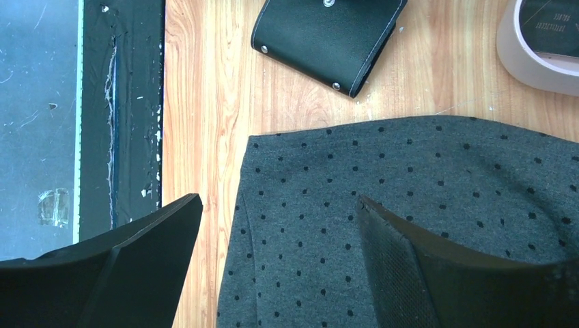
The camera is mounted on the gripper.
<question>How far from the camera would you say the card holder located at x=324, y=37 is?</question>
<answer>approx. 22.7 centimetres</answer>
<question>if the hand moves 3 centimetres straight ahead, does it still fall short of the dotted grey cloth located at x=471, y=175
(yes/no)</question>
<answer>yes</answer>
<question>Is the card holder positioned to the left or right of the gripper in this frame?</question>
<answer>right</answer>
